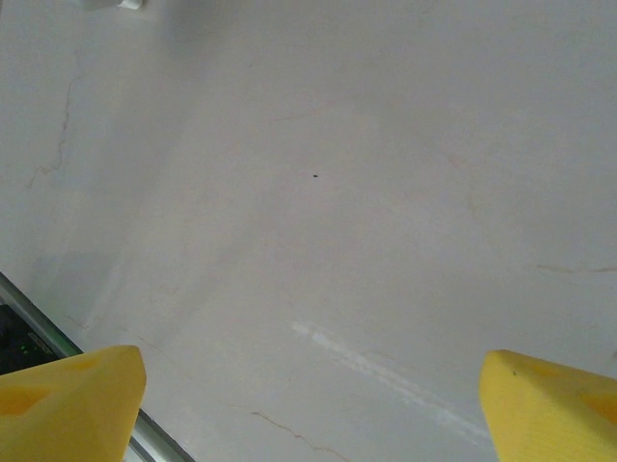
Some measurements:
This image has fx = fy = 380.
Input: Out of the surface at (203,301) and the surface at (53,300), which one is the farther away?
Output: the surface at (53,300)
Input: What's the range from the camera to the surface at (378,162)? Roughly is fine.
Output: 21 centimeters
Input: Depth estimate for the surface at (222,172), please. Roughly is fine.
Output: 27 centimeters
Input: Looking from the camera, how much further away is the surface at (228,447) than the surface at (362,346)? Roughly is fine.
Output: 5 centimeters
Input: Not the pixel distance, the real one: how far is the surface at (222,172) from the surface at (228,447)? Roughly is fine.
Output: 19 centimeters
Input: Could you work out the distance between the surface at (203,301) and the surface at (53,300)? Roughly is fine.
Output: 22 centimeters
